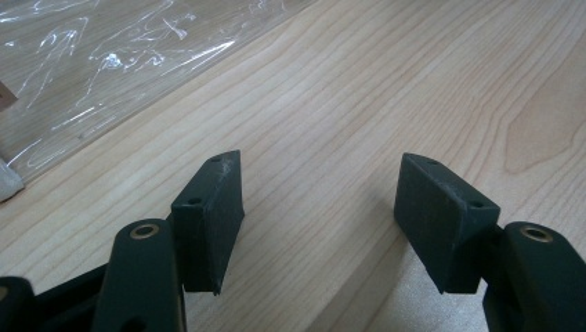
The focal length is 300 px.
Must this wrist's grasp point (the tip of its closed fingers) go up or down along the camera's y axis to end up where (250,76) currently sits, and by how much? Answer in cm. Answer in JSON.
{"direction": "up", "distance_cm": 4.9}

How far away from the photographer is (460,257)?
6.4 centimetres

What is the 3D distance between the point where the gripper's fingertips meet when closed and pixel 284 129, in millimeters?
29

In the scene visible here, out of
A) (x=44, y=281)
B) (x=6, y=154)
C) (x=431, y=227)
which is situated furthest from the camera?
(x=6, y=154)

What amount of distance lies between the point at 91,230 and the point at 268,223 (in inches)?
2.44

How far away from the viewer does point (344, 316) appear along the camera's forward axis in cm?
9.3

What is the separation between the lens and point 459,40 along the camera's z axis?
15.3 cm

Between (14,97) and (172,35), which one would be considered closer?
(14,97)

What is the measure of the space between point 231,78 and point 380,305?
111mm

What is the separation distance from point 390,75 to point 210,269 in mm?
117

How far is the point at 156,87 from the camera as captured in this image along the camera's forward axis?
136 millimetres

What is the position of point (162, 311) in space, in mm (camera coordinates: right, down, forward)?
(-21, 23, 48)

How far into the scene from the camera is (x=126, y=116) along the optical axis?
128mm

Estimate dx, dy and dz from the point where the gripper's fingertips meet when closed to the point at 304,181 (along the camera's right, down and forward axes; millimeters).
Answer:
(-5, -2, 1)

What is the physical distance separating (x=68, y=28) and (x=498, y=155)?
213 millimetres

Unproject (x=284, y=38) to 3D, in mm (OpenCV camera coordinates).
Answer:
(-5, -65, 153)

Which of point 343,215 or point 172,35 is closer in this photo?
point 343,215

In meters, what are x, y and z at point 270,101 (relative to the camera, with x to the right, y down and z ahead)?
(-0.010, -0.029, 0.133)

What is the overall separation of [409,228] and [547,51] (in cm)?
13.6

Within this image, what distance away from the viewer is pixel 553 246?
2.10 inches

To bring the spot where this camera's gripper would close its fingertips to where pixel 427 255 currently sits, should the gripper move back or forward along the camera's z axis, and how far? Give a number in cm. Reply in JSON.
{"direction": "back", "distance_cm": 3.9}

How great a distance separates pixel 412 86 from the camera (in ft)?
0.452

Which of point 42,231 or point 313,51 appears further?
point 313,51

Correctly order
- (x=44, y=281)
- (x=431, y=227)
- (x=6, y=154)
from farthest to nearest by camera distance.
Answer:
(x=6, y=154)
(x=44, y=281)
(x=431, y=227)

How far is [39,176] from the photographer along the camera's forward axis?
0.114 metres

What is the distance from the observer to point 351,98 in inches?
5.27

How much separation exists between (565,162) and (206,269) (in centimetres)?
14.0
